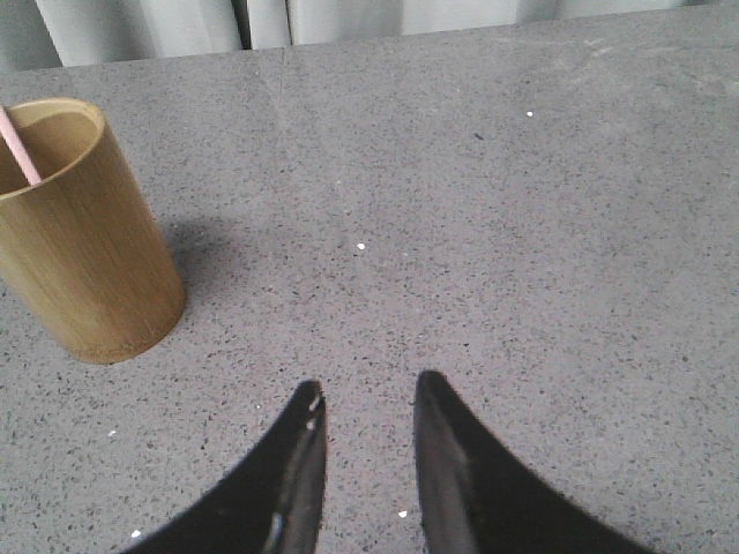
closer to viewer pixel (112, 73) vs pixel (641, 376) - pixel (641, 376)
distant one of pixel (633, 456), pixel (310, 111) - pixel (310, 111)
the holder @ (84, 237) distance from lens - 270 millimeters
pixel (163, 381) vs pixel (345, 222) nearer - pixel (163, 381)
pixel (358, 75) camera range - 546 millimeters
measured distance pixel (633, 456) to the holder @ (84, 237) - 283 millimeters
